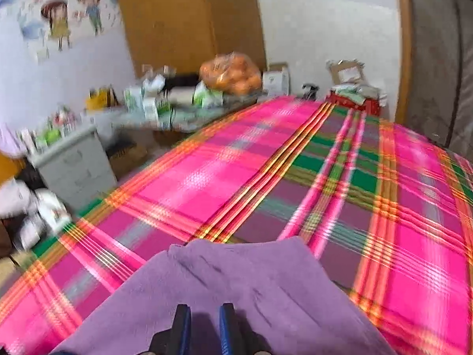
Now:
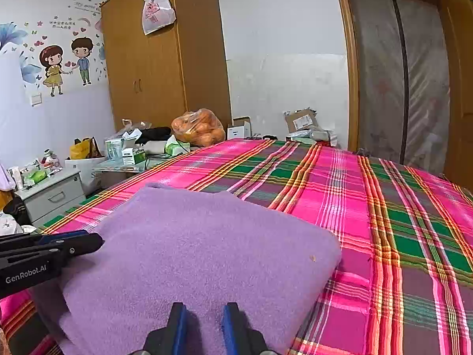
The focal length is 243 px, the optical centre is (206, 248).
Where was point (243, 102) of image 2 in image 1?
[279, 46]
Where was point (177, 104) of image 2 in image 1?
[204, 47]
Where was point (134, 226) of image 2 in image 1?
hidden
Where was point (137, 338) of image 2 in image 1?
out of view
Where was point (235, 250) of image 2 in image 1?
out of view
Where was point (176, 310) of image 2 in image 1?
on the gripper
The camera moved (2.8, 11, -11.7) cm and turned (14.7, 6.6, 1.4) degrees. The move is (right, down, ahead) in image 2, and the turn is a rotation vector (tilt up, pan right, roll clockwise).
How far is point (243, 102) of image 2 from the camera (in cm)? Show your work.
Same point in image 1: (279, 46)
Lens distortion: too large to triangulate
Estimated depth ≈ 168.1 cm
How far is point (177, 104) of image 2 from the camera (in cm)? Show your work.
Same point in image 1: (204, 47)
Lens distortion: too large to triangulate
Estimated depth ≈ 138.5 cm
